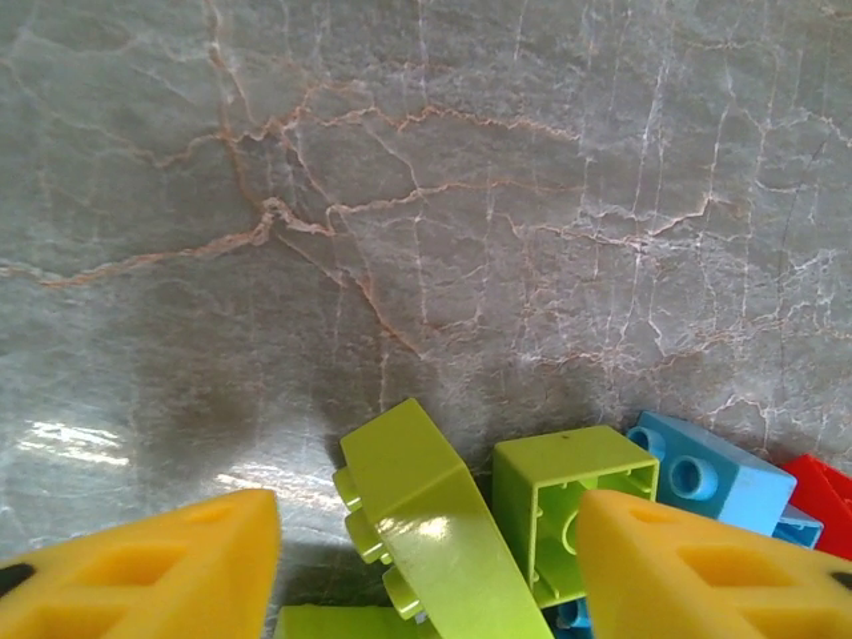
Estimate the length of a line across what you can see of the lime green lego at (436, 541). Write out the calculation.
Real span ≈ 1.9 cm
Edges: (393, 564), (489, 514)
Apparent span = √((489 − 393)² + (564 − 514)²) = 108 px
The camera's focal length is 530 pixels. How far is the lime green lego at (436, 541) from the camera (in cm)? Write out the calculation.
Depth = focal length × real span / apparent span = 530 × 1.9 / 108 = 9.3 cm
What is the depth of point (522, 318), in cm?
12.3
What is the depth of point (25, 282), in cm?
9.1
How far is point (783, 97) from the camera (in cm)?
13.1
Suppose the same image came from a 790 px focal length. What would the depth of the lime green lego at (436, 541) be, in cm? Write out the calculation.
Depth = focal length × real span / apparent span = 790 × 1.9 / 108 = 13.9 cm
